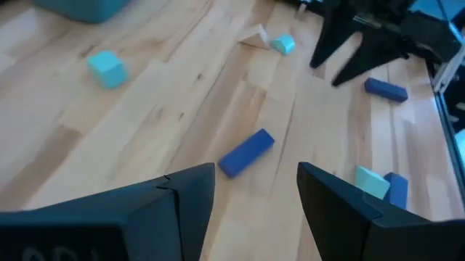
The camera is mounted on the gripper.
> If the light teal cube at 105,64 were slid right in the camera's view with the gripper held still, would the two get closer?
Yes.
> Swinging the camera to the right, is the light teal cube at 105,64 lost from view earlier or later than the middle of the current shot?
Earlier.
